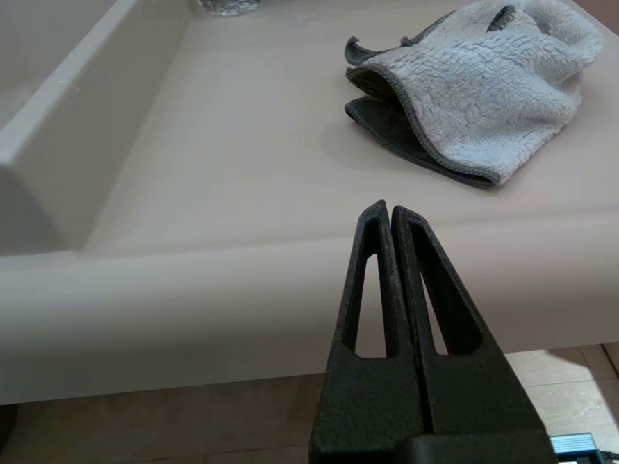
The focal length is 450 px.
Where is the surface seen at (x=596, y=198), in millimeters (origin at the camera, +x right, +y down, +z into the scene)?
(148, -18, 215)

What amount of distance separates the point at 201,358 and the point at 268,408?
0.807 meters

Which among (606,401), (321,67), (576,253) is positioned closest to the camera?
(576,253)

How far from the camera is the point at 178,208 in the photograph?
0.821 ft

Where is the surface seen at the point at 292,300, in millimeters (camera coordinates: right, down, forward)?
(-7, 31, 206)

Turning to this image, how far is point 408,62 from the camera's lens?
0.761 feet

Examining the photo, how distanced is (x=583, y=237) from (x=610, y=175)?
5.6 centimetres

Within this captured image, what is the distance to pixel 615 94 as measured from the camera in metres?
0.282

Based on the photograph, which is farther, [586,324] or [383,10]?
[383,10]

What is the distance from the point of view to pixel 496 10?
0.975ft

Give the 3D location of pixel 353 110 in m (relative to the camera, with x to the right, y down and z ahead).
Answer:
(0.028, -0.076, 0.279)

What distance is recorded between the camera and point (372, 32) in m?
0.396

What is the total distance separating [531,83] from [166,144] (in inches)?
8.78

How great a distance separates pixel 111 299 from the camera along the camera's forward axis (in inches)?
8.42

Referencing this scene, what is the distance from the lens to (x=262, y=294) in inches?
8.15

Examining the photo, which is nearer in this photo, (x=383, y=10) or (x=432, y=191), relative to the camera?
(x=432, y=191)

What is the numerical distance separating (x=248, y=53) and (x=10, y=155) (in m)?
0.231

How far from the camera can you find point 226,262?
0.214 m

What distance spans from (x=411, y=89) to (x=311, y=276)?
0.112 metres

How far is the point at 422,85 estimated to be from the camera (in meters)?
0.231

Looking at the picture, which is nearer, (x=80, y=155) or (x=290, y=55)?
(x=80, y=155)

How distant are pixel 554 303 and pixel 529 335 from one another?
25 mm

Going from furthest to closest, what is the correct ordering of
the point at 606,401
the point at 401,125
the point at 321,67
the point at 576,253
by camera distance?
1. the point at 606,401
2. the point at 321,67
3. the point at 401,125
4. the point at 576,253
